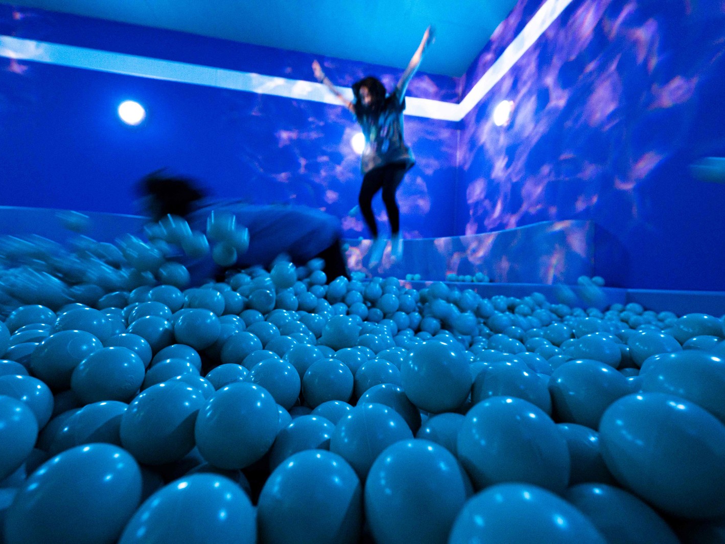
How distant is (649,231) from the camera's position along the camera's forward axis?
5.52 feet

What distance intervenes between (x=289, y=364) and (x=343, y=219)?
119 inches

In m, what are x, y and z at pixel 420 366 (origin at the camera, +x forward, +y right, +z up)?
(0.43, 0.07, -0.11)

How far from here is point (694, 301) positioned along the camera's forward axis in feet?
4.45

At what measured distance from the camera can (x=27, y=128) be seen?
291cm

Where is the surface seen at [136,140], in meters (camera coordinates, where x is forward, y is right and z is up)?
(3.12, -1.99, 1.16)

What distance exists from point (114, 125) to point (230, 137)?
0.97 meters

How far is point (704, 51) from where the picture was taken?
1.46 m

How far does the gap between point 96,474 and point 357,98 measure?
263 centimetres

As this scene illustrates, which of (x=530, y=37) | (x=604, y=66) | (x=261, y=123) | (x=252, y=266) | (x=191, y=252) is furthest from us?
(x=261, y=123)

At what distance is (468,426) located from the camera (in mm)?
308

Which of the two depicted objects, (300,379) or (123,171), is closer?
(300,379)

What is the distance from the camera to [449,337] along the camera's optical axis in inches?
38.0

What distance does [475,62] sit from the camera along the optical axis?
3.51 meters

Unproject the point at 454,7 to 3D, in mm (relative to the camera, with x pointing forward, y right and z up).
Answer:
(2925, 723, 2101)

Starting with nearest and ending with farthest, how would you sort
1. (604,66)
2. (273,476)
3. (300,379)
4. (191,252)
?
(273,476) → (300,379) → (191,252) → (604,66)

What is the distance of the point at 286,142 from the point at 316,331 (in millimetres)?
2854

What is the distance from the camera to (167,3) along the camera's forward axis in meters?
2.91

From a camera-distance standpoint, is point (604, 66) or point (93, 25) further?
point (93, 25)

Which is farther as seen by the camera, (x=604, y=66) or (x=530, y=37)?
(x=530, y=37)

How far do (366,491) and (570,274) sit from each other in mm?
1834

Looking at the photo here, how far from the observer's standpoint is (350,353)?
678 millimetres

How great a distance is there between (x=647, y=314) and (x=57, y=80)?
4334 mm
